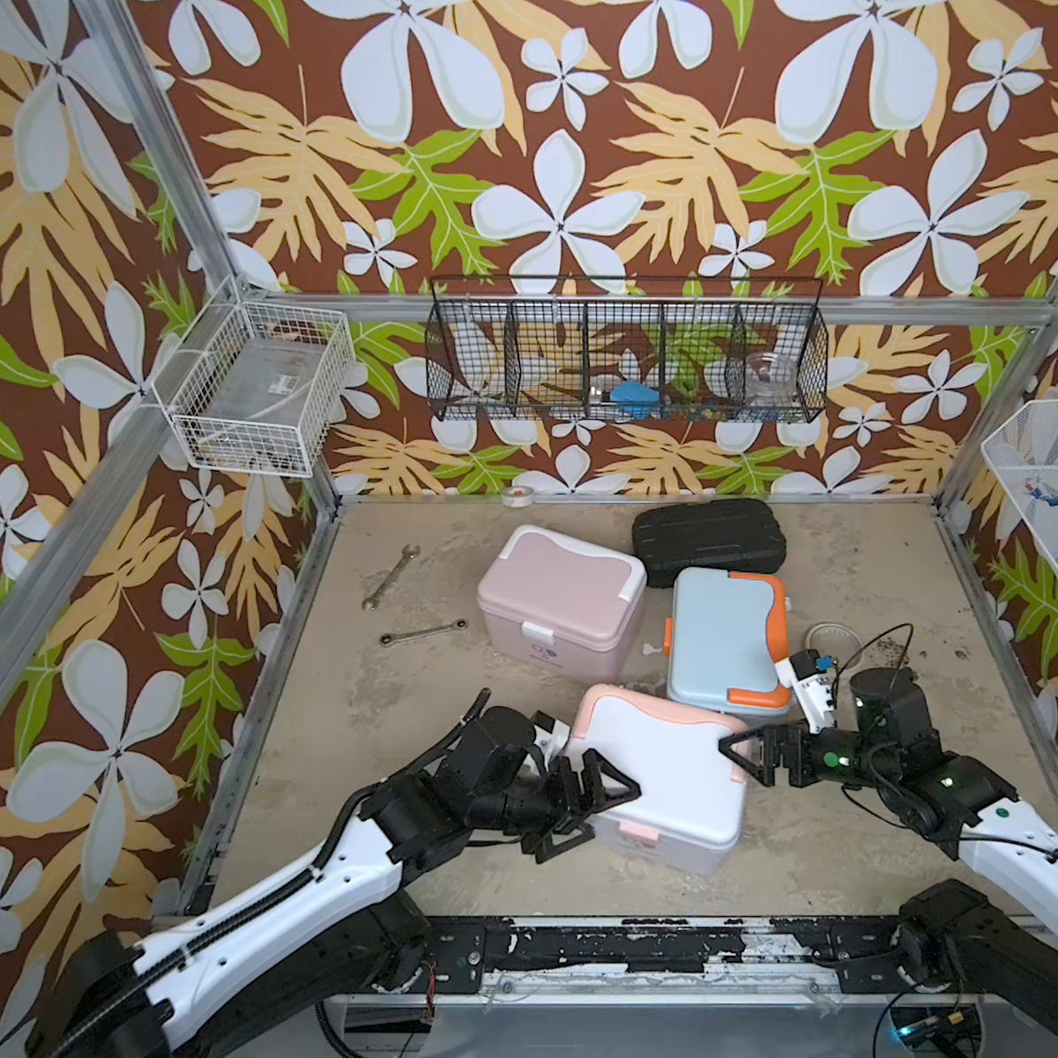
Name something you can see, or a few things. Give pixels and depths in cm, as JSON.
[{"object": "white wire basket", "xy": [257, 388], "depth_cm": 87.2}, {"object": "small steel wrench", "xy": [386, 641], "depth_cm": 103.2}, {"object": "large steel wrench", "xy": [368, 603], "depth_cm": 108.5}, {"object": "blue object in basket", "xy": [637, 399], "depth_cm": 96.0}, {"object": "black wire basket", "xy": [756, 348], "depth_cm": 98.9}, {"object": "black base rail", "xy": [473, 953], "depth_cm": 76.0}]
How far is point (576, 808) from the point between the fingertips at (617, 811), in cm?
10.3
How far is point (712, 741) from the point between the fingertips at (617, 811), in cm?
13.8
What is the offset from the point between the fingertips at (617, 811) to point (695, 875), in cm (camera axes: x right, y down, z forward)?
10.0, 11.2, 7.8
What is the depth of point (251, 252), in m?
0.903
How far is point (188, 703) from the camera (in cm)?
85.2
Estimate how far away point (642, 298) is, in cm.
94.0
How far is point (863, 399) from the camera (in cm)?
109.7
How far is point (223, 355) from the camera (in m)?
0.879
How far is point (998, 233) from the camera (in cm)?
88.6
